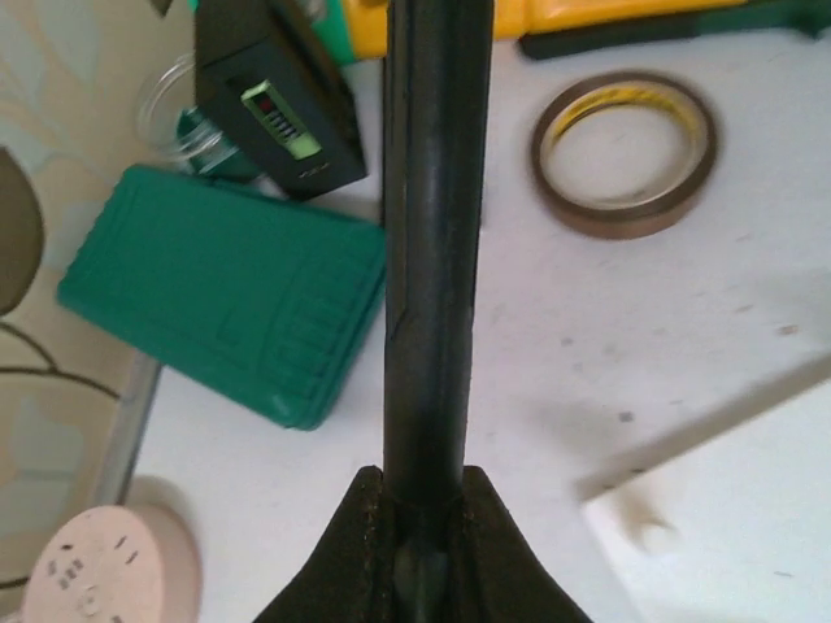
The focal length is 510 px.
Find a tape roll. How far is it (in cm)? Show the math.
Location: (639, 214)
Opposite edges: (531, 154), (717, 154)
Size in the image = 717 − 531 = 186 px
Real size ≈ 9.4 cm
Depth = focal length × real size / size in the image = 510 × 9.4 / 186 = 25.8 cm
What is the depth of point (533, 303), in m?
0.279
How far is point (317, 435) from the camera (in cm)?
29.6
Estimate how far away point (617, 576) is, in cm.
22.6
